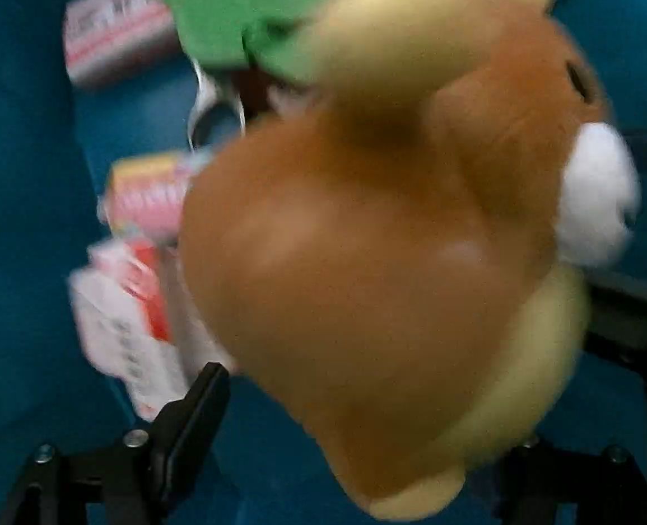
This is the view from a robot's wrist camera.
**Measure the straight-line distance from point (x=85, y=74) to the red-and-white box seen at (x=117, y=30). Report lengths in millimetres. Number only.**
47

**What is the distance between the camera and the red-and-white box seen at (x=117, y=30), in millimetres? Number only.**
202

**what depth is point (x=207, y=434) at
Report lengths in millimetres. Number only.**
93

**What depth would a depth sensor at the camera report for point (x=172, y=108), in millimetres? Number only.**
230

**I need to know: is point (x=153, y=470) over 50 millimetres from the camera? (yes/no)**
Yes

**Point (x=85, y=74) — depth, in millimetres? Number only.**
213

